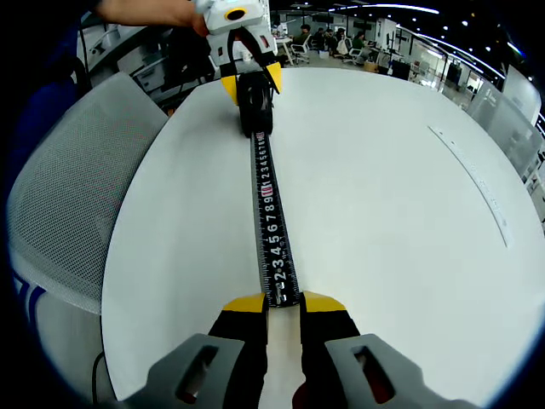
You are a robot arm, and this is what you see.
Q: Guess how far point (203, 104) is from the lens. Report lengths in m.
A: 0.355 meters
Q: For the blade at (270, 221) and point (216, 346), whose distance to the camera is larger?
A: The blade at (270, 221)
Q: As seen in the photo, which lies farther from the camera: the case at (255, 100) or point (312, 207)?
A: The case at (255, 100)
Q: Check which of point (405, 191) and point (304, 253) is farther from the camera.
A: Point (405, 191)
Q: How much farther away does point (335, 73) sit than point (346, 176)? Report lengths in m.
A: 0.257 meters
Q: I want to know how far the blade at (270, 221) is from point (405, 191). Report lengths in m.
A: 0.162 meters
